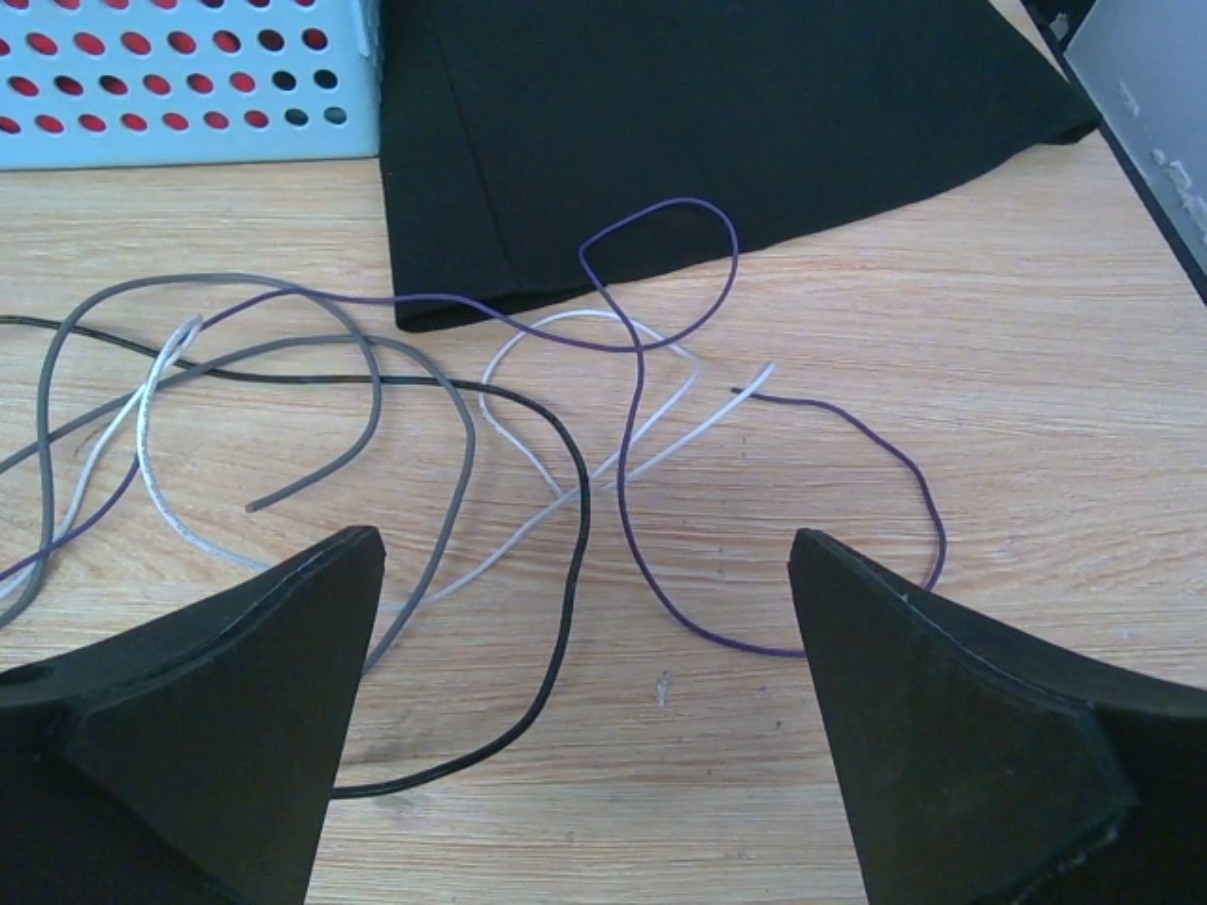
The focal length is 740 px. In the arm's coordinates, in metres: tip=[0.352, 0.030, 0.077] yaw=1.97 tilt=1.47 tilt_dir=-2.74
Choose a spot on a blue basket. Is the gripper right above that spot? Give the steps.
Blue basket: at (110, 83)
Where the gripper would land: (583, 660)
Error right in the image: about -0.175 m
Error up in the image: about 0.191 m
Image right, in the arm's axes = (cos(yaw), sin(yaw)) = (cos(1.97), sin(1.97)) = (-0.389, 0.921)
Image up, in the arm's axes = (-sin(yaw), cos(yaw)) = (-0.921, -0.389)
Move = error right * image right + error up * image up = -0.175 * (-0.389, 0.921) + 0.191 * (-0.921, -0.389) = (-0.108, -0.235) m
New position = tip + move = (0.352, 0.030) + (-0.108, -0.235) = (0.244, -0.205) m
Distance to move = sqrt((-0.108)^2 + (-0.235)^2) = 0.259 m
Lined up (within 0.02 m)? 0.259 >= 0.02, so no
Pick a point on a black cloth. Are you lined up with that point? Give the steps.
Black cloth: at (538, 121)
Where the gripper would land: (583, 660)
Error right in the image: about -0.021 m
Error up in the image: about 0.194 m
Image right, in the arm's axes = (cos(yaw), sin(yaw)) = (cos(1.97), sin(1.97)) = (-0.389, 0.921)
Image up, in the arm's axes = (-sin(yaw), cos(yaw)) = (-0.921, -0.389)
Move = error right * image right + error up * image up = -0.021 * (-0.389, 0.921) + 0.194 * (-0.921, -0.389) = (-0.171, -0.095) m
New position = tip + move = (0.352, 0.030) + (-0.171, -0.095) = (0.181, -0.065) m
Distance to move = sqrt((-0.171)^2 + (-0.095)^2) = 0.196 m
Lined up (within 0.02 m)? 0.196 >= 0.02, so no
